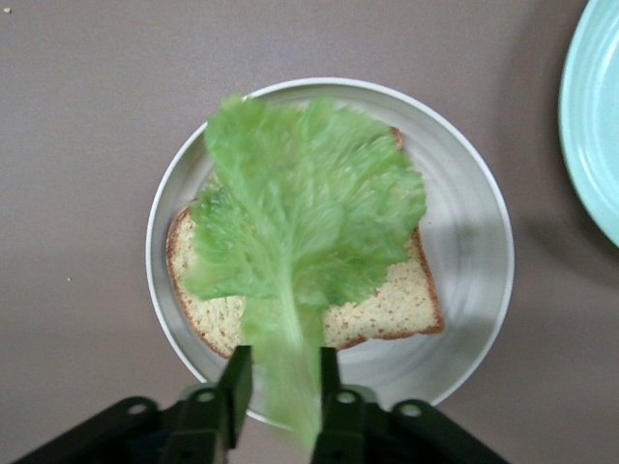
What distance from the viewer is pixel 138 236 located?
0.237 m

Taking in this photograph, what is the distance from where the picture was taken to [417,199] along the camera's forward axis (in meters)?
0.184

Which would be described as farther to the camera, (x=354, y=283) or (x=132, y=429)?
(x=354, y=283)

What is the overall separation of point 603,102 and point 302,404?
0.211 meters

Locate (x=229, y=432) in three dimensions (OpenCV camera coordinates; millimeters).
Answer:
(-27, 66, 124)

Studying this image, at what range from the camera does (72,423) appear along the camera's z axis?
0.268 metres

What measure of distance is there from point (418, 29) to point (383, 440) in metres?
0.198

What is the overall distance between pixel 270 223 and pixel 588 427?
23.3 centimetres

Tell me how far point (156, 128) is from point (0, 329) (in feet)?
0.602

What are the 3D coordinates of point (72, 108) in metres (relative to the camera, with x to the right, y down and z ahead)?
(-0.148, -0.077, 0.229)

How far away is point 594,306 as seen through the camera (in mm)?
214

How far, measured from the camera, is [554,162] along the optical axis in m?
0.202

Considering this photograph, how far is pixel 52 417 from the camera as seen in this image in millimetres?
268

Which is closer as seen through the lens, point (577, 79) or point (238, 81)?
point (577, 79)

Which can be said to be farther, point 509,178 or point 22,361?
point 22,361

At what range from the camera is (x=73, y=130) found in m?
0.231

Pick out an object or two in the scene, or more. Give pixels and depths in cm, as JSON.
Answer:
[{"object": "mint-green plate", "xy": [595, 127], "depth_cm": 18.8}, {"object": "beige plate", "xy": [464, 251], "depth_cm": 21.0}, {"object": "green lettuce leaf", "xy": [301, 222], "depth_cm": 17.9}]

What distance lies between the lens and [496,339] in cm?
22.6
